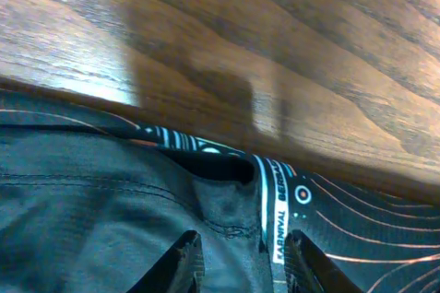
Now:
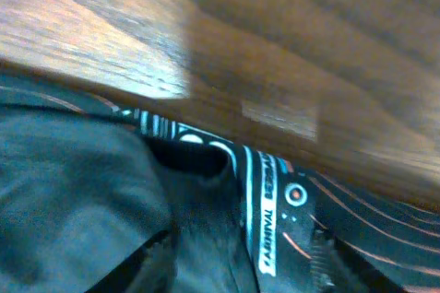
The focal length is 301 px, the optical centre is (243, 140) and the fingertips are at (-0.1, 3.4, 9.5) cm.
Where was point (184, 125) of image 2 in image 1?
[201, 139]
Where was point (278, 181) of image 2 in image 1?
[287, 184]
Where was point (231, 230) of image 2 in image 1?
[257, 228]
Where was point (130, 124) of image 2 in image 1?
[152, 141]
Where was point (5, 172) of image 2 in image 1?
[23, 192]
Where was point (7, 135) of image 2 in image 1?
[20, 156]
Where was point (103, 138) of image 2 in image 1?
[121, 154]
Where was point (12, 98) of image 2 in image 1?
[23, 119]
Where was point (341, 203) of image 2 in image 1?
[337, 198]
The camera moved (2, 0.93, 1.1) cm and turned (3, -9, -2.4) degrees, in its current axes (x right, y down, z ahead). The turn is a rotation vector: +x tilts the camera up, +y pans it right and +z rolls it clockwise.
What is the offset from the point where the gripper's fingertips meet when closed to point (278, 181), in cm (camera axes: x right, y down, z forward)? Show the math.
In image 1: (287, 184)
Lens distortion: small
Without the rotation = (287, 184) rotated by (-3, 9, 2.4) degrees = (335, 205)
Parallax in x = 335 − 278 = 57 px
Pixels from centre = 335 − 243 = 92 px
Depth = (focal length × move right − pixels from centre × move ahead) / parallax = (301 × 2 − 92 × 1.1) / 57 = (602 − 101.2) / 57 = 500.8 / 57 = 8.8 cm
Right of the camera = (x − centre x) × depth / focal length = (278 − 243) × 8.8 / 301 = 1.0 cm
Down from the camera = (y − centre y) × depth / focal length = (181 − 140) × 8.8 / 301 = 1.2 cm
From the fingertips = (right, down, depth) − fingertips = (1.0, 1.2, 8.8) − (-0.1, 3.4, 9.5) = (1.1, -2.2, -0.7) cm
Between the fingers? no
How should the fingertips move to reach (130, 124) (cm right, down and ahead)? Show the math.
In image 1: (152, 141)
Lens distortion: small
Without the rotation = (152, 141) rotated by (-3, 9, 2.4) degrees = (201, 154)
Parallax in x = 201 − 130 = 71 px
Pixels from centre = 201 − 243 = -42 px
Depth = (focal length × move right − pixels from centre × move ahead) / parallax = (301 × 2 − (-42) × 1.1) / 71 = (602 − (-46.2)) / 71 = 648.2 / 71 = 9.1 cm
Right of the camera = (x − centre x) × depth / focal length = (130 − 243) × 9.1 / 301 = -3.4 cm
Down from the camera = (y − centre y) × depth / focal length = (124 − 140) × 9.1 / 301 = -0.5 cm
From the fingertips = (right, down, depth) − fingertips = (-3.4, -0.5, 9.1) − (-0.1, 3.4, 9.5) = (-3.3, -3.9, -0.4) cm
Between the fingers? no
